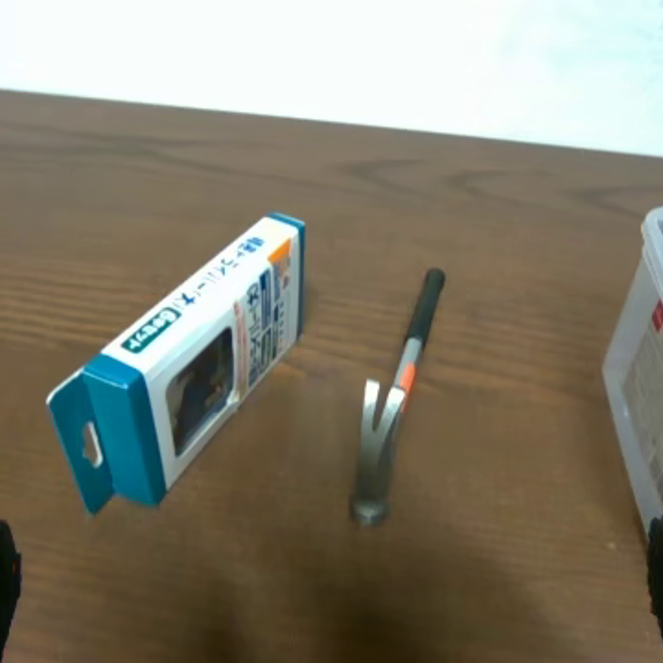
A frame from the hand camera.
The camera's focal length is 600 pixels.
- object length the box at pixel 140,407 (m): 0.15
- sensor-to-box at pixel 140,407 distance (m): 0.22
